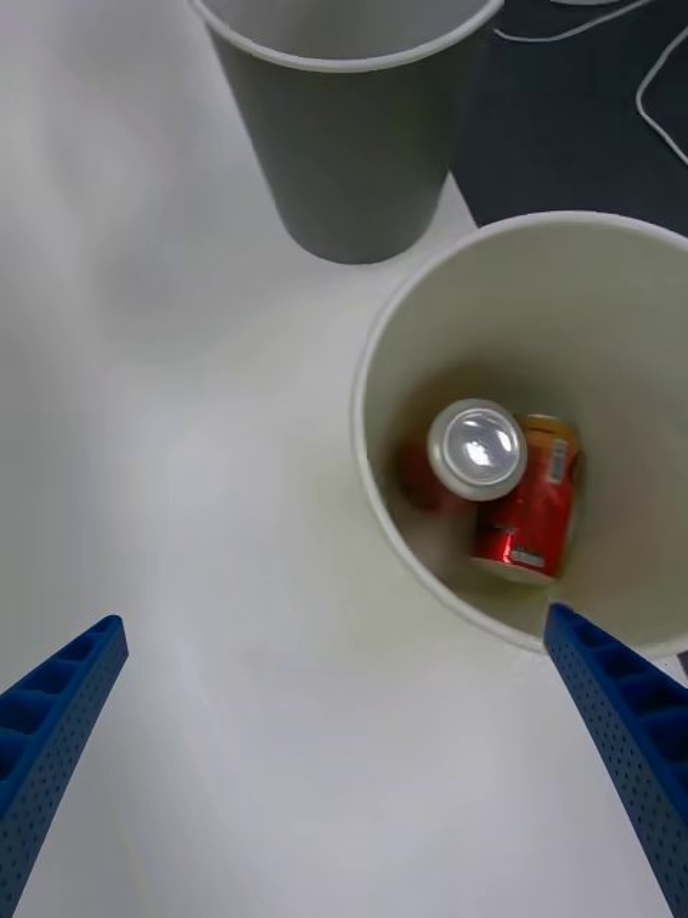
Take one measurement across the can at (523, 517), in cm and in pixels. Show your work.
Actual size ≈ 12.1 cm
Edges: (511, 579), (544, 416)
Apparent size = sqrt((544 - 511)^2 + (579 - 416)^2) = 166 px
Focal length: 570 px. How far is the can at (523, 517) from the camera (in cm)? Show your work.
Distance from the camera = focal length * actual size / apparent size = 570 * 12.1 / 166 = 41.5 cm
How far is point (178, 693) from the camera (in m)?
0.448
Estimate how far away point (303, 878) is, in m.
0.413
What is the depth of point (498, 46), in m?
0.611
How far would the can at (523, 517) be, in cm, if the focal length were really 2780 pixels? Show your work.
Distance from the camera = focal length * actual size / apparent size = 2780 * 12.1 / 166 = 202.6 cm
